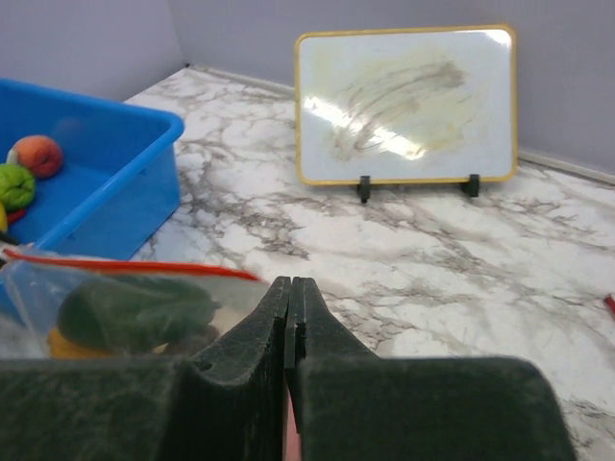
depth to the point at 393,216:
56.0 cm
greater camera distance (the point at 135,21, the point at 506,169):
the point at 135,21
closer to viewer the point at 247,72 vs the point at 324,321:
the point at 324,321
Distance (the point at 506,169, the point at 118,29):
75.9 cm
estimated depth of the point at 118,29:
81.9 cm
